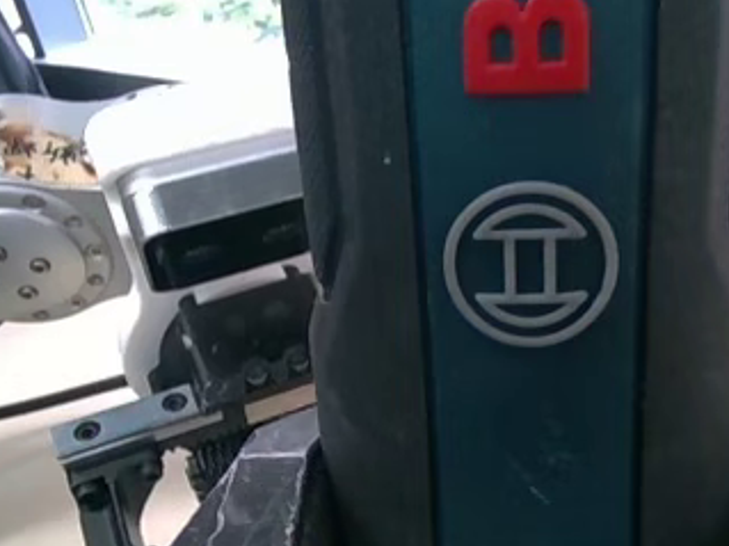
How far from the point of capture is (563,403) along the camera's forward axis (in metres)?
0.06

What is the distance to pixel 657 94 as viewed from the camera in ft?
0.19

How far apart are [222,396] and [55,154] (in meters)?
0.11

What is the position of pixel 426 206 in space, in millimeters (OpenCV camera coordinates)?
(4, -5, 61)

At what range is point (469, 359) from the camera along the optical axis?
0.06 m

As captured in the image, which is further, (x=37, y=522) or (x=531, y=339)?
(x=37, y=522)

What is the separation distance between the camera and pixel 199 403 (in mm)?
173

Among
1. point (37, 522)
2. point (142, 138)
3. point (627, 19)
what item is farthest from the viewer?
point (37, 522)

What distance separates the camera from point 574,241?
60 mm

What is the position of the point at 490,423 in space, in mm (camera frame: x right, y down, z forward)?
(9, 11, 63)

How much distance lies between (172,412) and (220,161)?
52mm

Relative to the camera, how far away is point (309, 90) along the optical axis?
0.07m

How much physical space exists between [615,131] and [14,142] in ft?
0.72

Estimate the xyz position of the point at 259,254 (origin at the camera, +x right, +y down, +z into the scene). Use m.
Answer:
(-0.017, -0.003, 0.150)

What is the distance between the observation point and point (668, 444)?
0.206 ft

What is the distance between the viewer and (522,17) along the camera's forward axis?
5.8 cm

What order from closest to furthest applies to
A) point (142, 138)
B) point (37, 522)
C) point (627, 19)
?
point (627, 19), point (142, 138), point (37, 522)

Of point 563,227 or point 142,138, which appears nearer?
point 563,227

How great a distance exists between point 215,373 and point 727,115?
132 millimetres

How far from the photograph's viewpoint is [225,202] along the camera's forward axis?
0.14 m

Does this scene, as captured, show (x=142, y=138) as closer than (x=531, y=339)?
No
